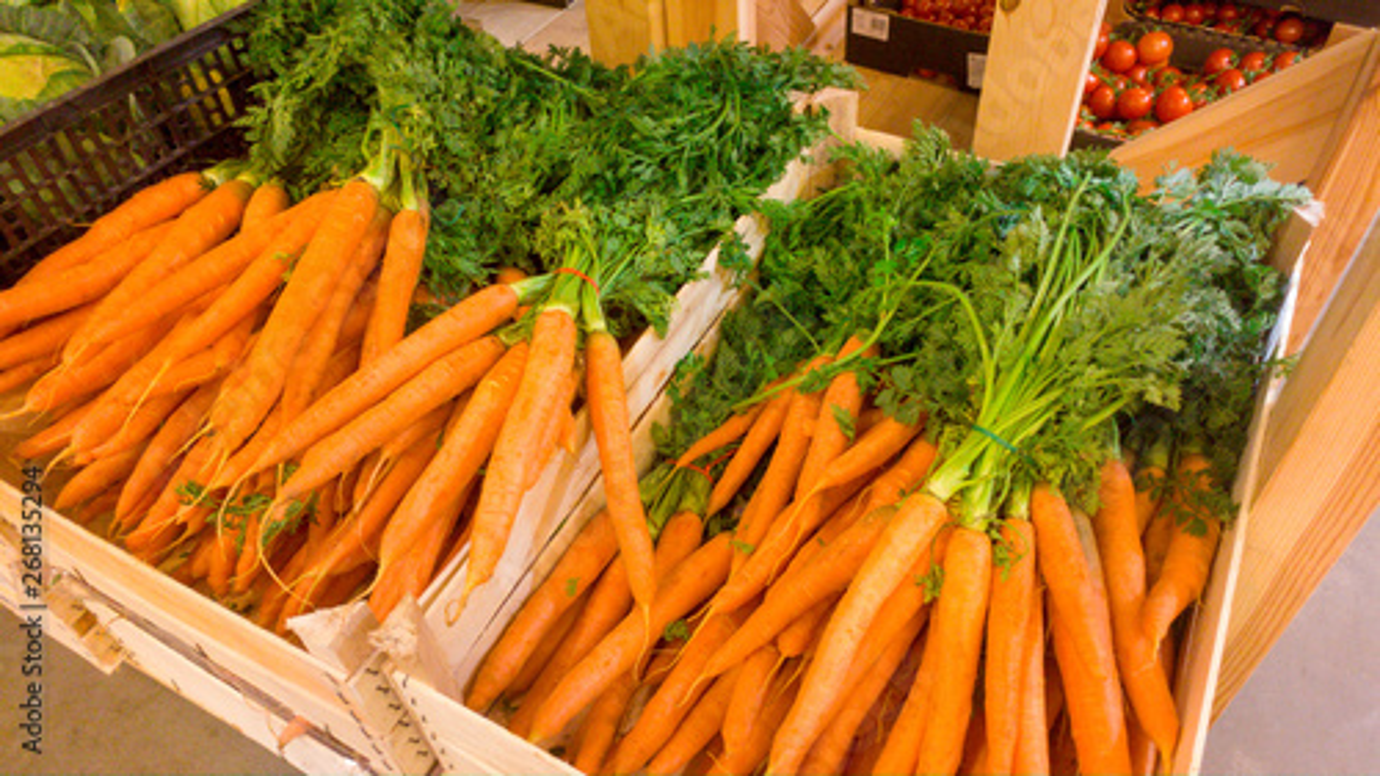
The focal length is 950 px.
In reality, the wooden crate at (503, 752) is 34.9 centimeters wide.
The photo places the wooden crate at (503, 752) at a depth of 46.8 centimeters.
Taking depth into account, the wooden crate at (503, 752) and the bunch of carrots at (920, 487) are 25.8 centimeters apart.
